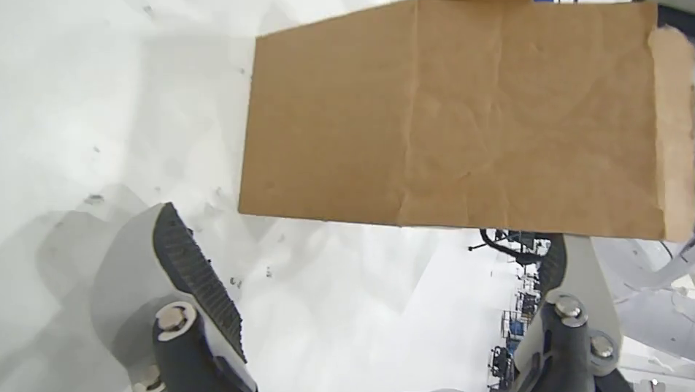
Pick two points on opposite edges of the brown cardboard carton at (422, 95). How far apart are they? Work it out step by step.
Real size ≈ 17.2 cm
Edge pixels: (251, 86), (692, 110)
Apparent size = √((692 - 251)² + (110 - 86)²) = 442 px
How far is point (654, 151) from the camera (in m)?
0.111
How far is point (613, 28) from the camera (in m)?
0.116
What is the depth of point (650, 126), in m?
0.112
